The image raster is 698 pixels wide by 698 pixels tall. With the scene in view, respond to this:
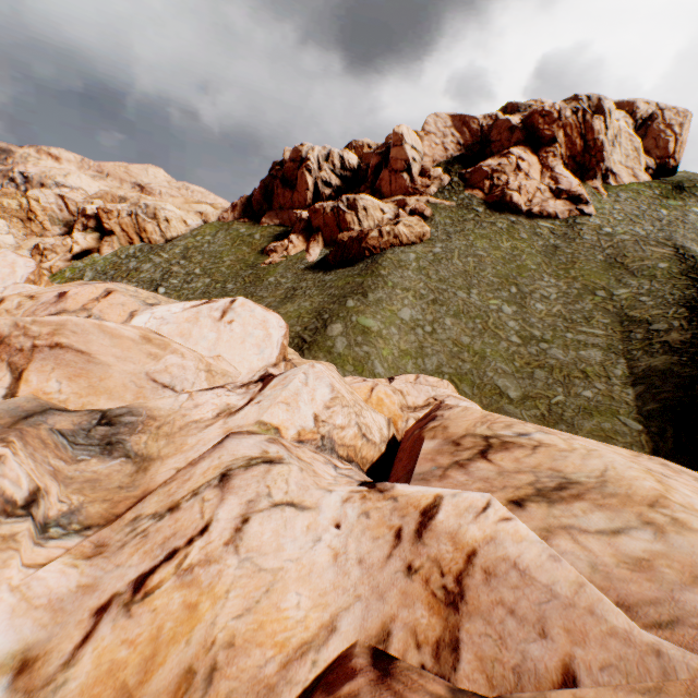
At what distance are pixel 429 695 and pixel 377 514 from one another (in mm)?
2307

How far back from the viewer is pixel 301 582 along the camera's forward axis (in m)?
4.82

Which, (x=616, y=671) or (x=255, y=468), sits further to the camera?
(x=255, y=468)

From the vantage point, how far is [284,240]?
1807 inches

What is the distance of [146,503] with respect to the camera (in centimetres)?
595

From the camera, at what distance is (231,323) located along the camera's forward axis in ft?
40.9

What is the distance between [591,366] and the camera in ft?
78.8

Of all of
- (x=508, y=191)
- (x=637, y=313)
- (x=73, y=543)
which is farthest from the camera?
(x=508, y=191)

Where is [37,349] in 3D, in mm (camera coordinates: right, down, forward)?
(-7291, 13, 8172)

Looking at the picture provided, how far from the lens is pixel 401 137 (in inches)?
1854

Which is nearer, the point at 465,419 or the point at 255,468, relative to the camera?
the point at 255,468

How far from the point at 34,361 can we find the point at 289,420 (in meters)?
6.09

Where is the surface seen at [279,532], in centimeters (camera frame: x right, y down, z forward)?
(-107, 284, 539)

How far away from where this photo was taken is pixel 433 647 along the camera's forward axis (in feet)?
13.1

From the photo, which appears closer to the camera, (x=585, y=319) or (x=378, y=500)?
(x=378, y=500)

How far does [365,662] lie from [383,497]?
2.26 metres

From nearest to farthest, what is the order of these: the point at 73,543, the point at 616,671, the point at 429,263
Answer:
the point at 616,671 < the point at 73,543 < the point at 429,263

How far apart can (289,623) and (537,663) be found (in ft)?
9.26

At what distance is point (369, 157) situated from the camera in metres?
56.7

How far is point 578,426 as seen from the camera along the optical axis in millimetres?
20297

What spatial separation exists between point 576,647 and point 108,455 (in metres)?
8.56

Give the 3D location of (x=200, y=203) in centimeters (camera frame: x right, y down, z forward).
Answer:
(-2601, -2544, 6097)

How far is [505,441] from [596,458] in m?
1.90
